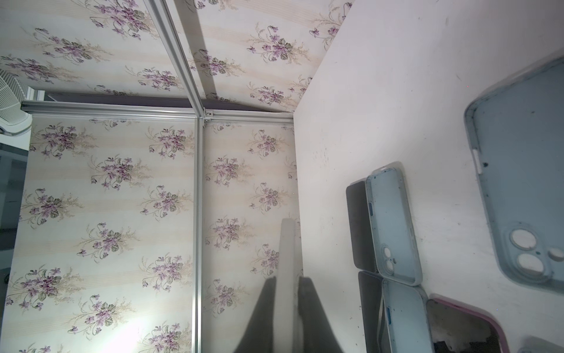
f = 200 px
### Camera-to-point at (119, 201) range (cm)? Return JSON.
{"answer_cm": 71.5}

### Camera-to-point at (256, 222) range (cm)? Return JSON.
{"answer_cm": 80.6}

### Camera-to-point at (300, 230) range (cm)? Return JSON.
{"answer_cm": 81.3}

